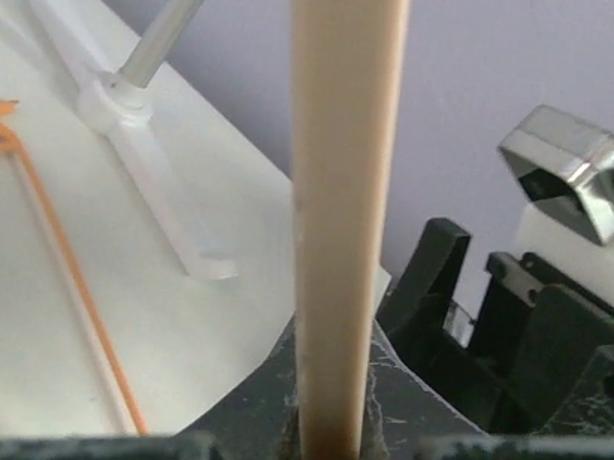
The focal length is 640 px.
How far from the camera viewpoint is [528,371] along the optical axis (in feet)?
0.784

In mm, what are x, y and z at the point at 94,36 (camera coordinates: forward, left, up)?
(635, 204, 186)

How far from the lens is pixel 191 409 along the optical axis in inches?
16.51

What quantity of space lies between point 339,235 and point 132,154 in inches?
19.63

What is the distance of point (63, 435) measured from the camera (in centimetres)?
36.6

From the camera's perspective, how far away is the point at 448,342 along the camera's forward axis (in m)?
0.273

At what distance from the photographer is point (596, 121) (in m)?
0.641

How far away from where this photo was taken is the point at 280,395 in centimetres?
9.3

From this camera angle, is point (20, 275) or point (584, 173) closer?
point (584, 173)

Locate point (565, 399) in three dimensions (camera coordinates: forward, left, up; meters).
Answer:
(0.225, -0.093, -0.061)

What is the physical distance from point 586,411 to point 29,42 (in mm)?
536

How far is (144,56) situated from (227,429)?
1.620 feet

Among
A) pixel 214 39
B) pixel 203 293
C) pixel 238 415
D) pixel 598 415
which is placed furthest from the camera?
pixel 214 39

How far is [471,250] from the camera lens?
73.4 centimetres

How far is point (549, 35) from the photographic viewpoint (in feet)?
2.055

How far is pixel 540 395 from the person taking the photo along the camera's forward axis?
0.235 meters

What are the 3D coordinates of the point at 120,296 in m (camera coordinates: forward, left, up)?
(0.443, 0.126, -0.046)

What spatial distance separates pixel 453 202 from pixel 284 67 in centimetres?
24.1

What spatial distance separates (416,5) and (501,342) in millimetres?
480

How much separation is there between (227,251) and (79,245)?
0.442 ft

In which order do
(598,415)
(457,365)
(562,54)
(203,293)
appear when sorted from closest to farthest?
(598,415), (457,365), (203,293), (562,54)

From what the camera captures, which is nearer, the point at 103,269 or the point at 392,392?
the point at 392,392

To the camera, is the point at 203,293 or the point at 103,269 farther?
the point at 203,293
